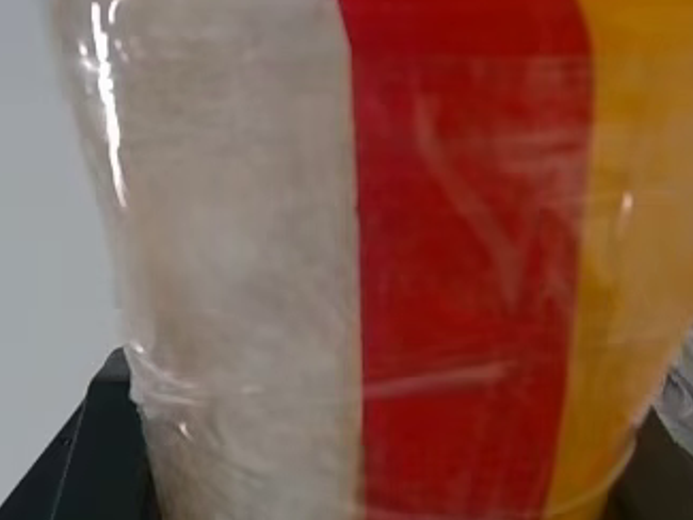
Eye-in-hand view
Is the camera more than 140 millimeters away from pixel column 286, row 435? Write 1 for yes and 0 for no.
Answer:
0
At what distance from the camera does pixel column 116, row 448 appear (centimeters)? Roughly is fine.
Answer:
7 centimeters
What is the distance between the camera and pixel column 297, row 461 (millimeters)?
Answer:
62 millimeters
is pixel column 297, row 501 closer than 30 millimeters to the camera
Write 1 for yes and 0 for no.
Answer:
0
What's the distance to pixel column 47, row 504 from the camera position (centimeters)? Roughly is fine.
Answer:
6 centimeters
